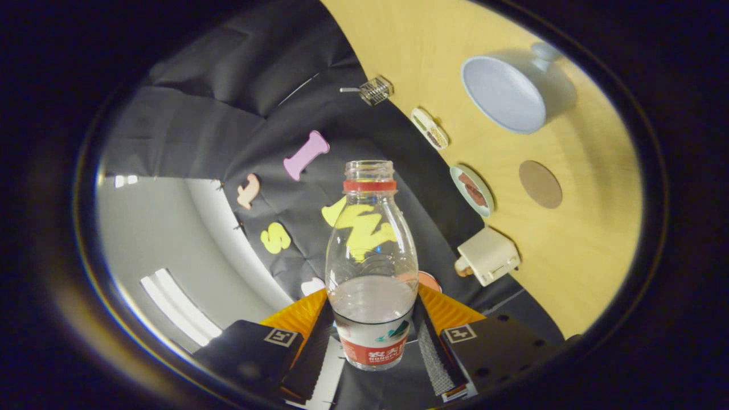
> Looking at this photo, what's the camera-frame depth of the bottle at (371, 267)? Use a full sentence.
Seen from the camera, the bottle at (371, 267) lies at a depth of 3.9 inches.
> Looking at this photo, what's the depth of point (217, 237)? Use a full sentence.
Seen from the camera, point (217, 237) lies at a depth of 47.9 inches.
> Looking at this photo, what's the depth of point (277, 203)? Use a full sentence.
Seen from the camera, point (277, 203) lies at a depth of 41.4 inches.
